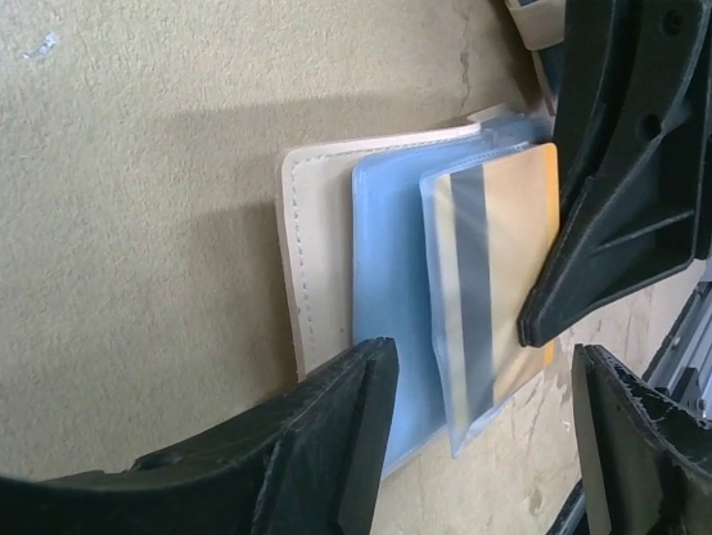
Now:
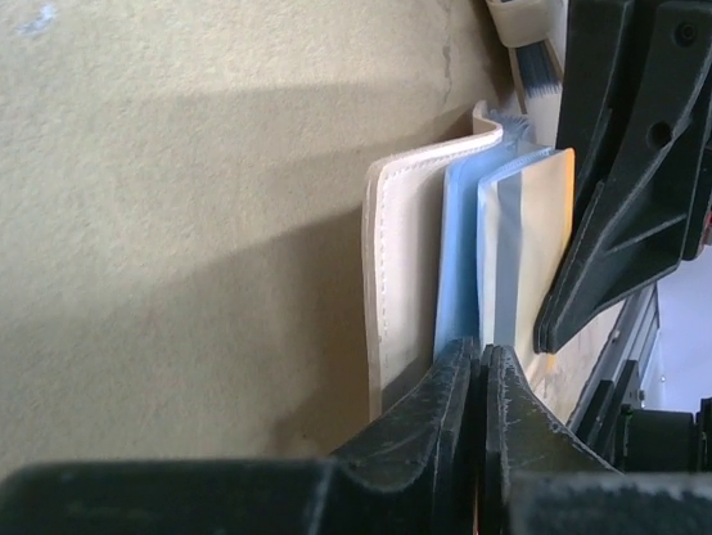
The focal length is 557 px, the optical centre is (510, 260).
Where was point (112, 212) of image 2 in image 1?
[110, 212]
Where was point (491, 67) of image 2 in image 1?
[516, 71]
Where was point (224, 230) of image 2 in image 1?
[221, 229]
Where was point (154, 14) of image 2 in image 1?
[153, 36]
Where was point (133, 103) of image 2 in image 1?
[131, 115]
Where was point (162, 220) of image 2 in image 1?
[159, 220]
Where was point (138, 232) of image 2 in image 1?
[135, 230]
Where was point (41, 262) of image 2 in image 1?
[43, 256]
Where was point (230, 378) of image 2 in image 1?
[226, 366]
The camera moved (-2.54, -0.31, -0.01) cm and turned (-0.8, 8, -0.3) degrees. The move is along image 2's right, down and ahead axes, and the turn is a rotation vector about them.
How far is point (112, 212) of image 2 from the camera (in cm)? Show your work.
Same point in image 1: (110, 212)
Lens distortion: small
Corrected for the turn = (110, 212) rotated by (0.8, -8, 0.3) degrees = (-22, 195)
Shift in x = -22 - 112 = -134 px
Pixels from centre = -22 - 510 = -532 px
Depth = (focal length * move right - pixels from centre * move ahead) / shift = (557 * (-2.54) - (-532) * (-0.01)) / (-134) = (-1414.78 - 5.32) / (-134) = -1420.1 / (-134) = 10.6 cm
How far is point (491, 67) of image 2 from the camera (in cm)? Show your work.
Same point in image 1: (516, 71)
Lens distortion: small
Corrected for the turn = (516, 71) rotated by (0.8, -8, 0.3) degrees = (439, 61)
Shift in x = 439 - 491 = -52 px
Pixels from centre = 439 - 510 = -71 px
Depth = (focal length * move right - pixels from centre * move ahead) / shift = (557 * (-2.54) - (-71) * (-0.01)) / (-52) = (-1414.78 - 0.71) / (-52) = -1415.49 / (-52) = 27.2 cm
